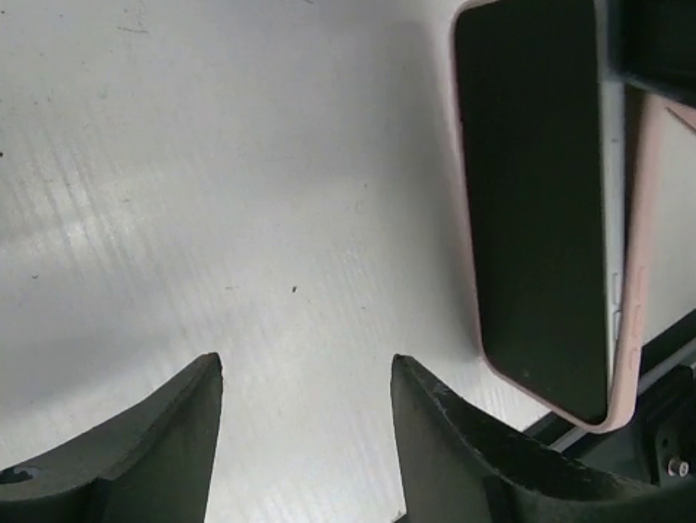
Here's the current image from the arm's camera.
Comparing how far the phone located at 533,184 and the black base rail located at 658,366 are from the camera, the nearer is the phone.
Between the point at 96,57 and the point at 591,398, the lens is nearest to the point at 96,57.
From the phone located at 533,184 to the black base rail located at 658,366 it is 0.240m.
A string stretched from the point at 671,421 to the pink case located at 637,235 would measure 0.244m.
